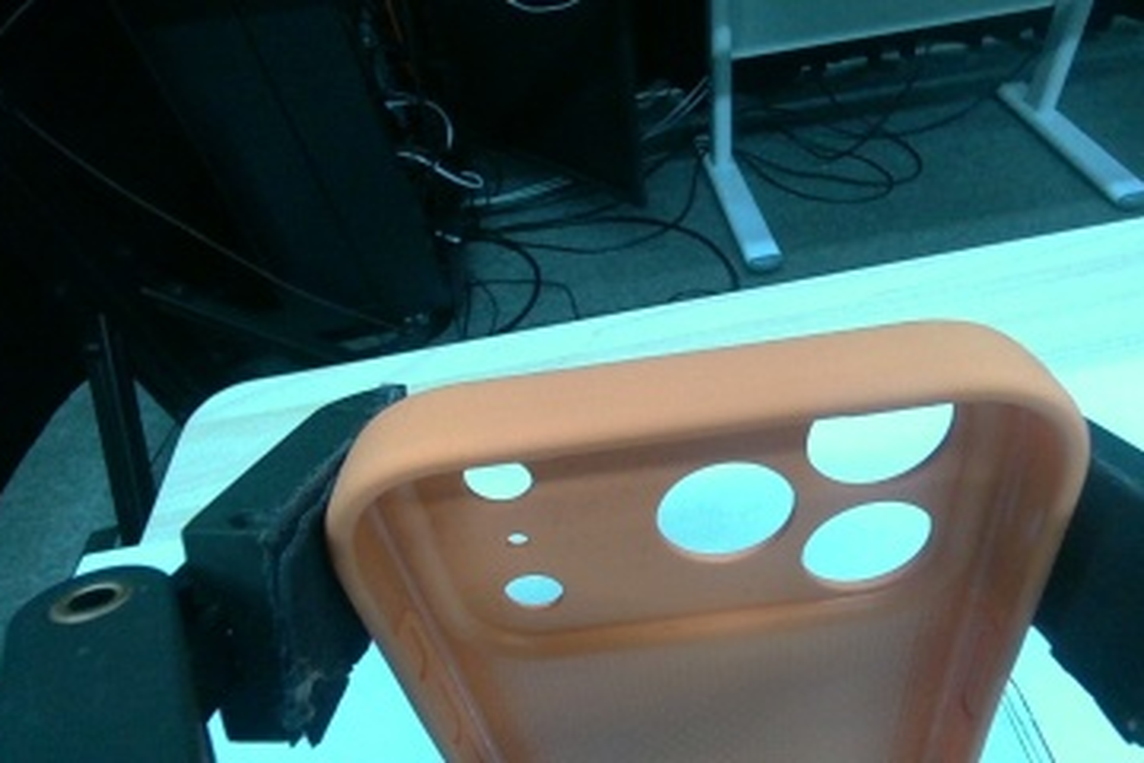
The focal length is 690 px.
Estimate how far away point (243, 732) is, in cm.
7.1
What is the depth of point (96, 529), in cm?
113.0
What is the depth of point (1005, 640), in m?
0.083
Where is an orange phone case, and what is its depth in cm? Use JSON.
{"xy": [694, 653], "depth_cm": 9.2}
